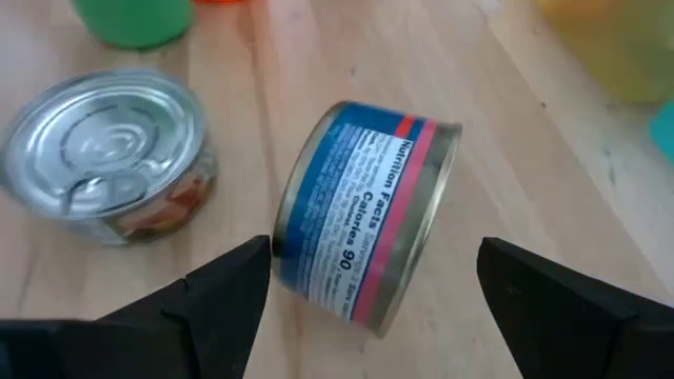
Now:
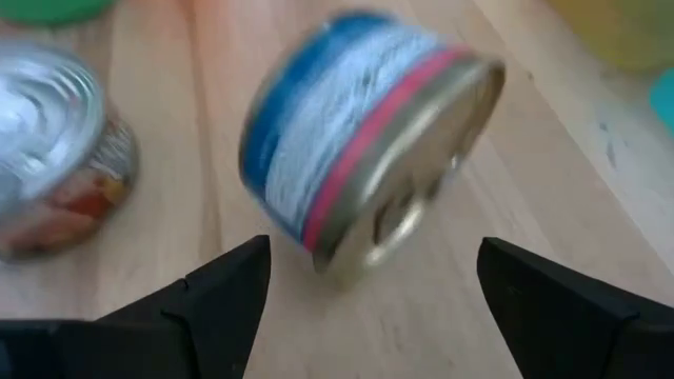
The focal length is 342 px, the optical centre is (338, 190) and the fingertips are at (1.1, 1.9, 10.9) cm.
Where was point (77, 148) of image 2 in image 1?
[187, 156]
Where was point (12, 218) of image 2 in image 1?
[140, 208]
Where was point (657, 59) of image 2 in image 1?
[657, 96]
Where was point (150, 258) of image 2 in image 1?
[231, 243]
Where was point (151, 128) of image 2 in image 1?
[225, 136]
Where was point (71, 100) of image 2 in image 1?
[178, 118]
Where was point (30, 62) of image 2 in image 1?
[145, 89]
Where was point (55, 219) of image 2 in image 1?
[166, 210]
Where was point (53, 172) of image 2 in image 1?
[169, 174]
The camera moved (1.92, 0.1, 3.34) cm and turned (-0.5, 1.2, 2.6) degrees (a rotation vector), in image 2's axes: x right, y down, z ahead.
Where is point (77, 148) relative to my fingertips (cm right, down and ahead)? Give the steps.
Match in image 1: (187, 156)
Lens distortion: small
Corrected for the turn = (187, 156) rotated by (0.5, -1.2, -2.6) degrees = (177, 160)
Disparity in x = 177 − 77 = 100 px
Pixels from centre = 177 − 338 = -161 px
Depth = (focal length × move right − pixels from centre × move ahead) ÷ disparity = (342 × 1.92 − (-161) × 3.34) ÷ 100 = (656.64 − (-537.74)) ÷ 100 = 1194.38 ÷ 100 = 11.9 cm
Right of the camera = (x − centre x) × depth ÷ focal length = (77 − 338) × 11.9 ÷ 342 = -9.1 cm
Down from the camera = (y − centre y) × depth ÷ focal length = (148 − 190) × 11.9 ÷ 342 = -1.5 cm
From the fingertips = (right, down, depth) − fingertips = (-9.1, -1.5, 11.9) − (1.1, 1.9, 10.9) = (-10.2, -3.4, 1.0) cm
If I closed now, would that point be between the fingertips? no
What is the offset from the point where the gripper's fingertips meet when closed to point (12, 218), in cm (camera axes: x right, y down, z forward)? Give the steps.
Match in image 1: (140, 208)
Lens distortion: small
Corrected for the turn = (140, 208) rotated by (0.5, -1.2, -2.6) degrees = (131, 214)
Disparity in x = 131 − 12 = 119 px
Pixels from centre = 131 − 338 = -207 px
Depth = (focal length × move right − pixels from centre × move ahead) ÷ disparity = (342 × 1.92 − (-207) × 3.34) ÷ 119 = (656.64 − (-691.38)) ÷ 119 = 1348.02 ÷ 119 = 11.3 cm
Right of the camera = (x − centre x) × depth ÷ focal length = (12 − 338) × 11.3 ÷ 342 = -10.8 cm
Down from the camera = (y − centre y) × depth ÷ focal length = (218 − 190) × 11.3 ÷ 342 = 0.9 cm
From the fingertips = (right, down, depth) − fingertips = (-10.8, 0.9, 11.3) − (1.1, 1.9, 10.9) = (-11.9, -1.0, 0.4) cm
If I closed now, would that point be between the fingertips? no
